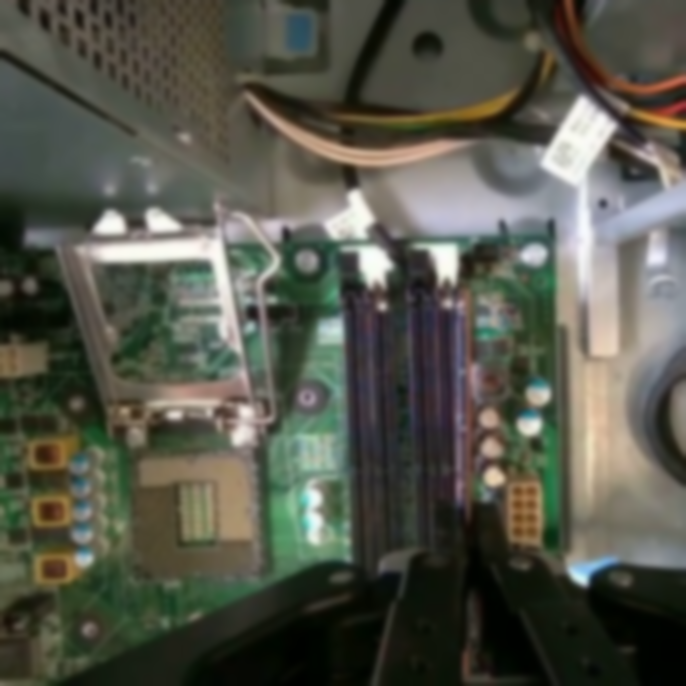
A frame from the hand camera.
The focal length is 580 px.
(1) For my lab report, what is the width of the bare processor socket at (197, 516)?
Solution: The estimated width of the bare processor socket at (197, 516) is 4 cm.
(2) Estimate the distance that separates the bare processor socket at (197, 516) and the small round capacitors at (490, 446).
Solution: The estimated distance from the small round capacitors at (490, 446) to the bare processor socket at (197, 516) is 10 cm.
